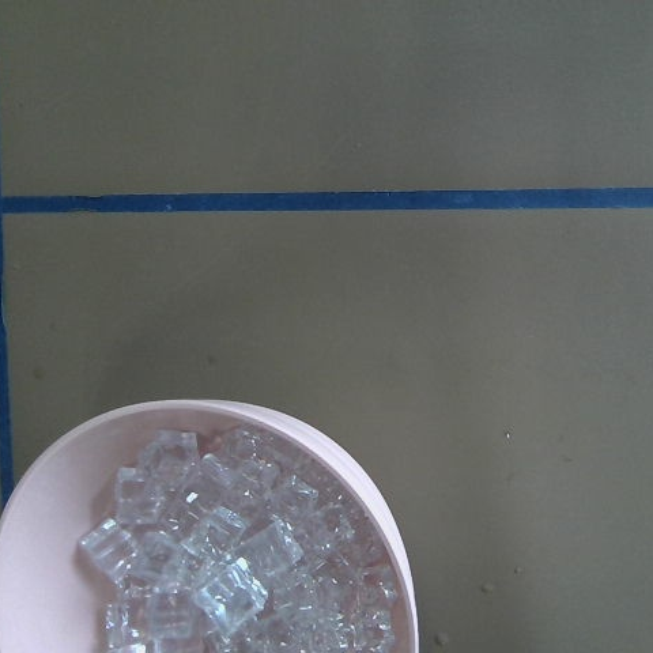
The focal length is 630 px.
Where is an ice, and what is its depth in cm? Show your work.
Pixel: (110, 547)
Edge pixels: (94, 531), (130, 567)
Apparent size = √((130 − 94)² + (567 − 531)²) = 51 px
Physical size ≈ 2.7 cm
Distance = focal length × physical size ÷ apparent size = 630 × 2.7 ÷ 51 = 33.4 cm
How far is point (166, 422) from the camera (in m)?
0.326
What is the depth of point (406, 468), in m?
0.356
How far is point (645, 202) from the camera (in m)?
0.324
